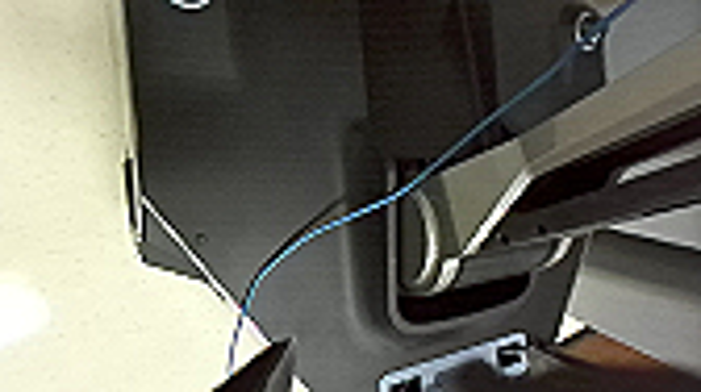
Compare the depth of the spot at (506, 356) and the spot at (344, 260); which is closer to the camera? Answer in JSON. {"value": "spot at (344, 260)"}
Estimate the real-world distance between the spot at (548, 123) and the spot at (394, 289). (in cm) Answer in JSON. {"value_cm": 20.8}
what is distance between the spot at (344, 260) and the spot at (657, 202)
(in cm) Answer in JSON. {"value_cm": 26.3}
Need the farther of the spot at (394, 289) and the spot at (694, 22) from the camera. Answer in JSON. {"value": "spot at (694, 22)"}
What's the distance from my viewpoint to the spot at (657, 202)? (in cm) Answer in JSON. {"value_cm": 22.4}
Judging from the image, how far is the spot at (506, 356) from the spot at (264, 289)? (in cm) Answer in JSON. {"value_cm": 34.6}
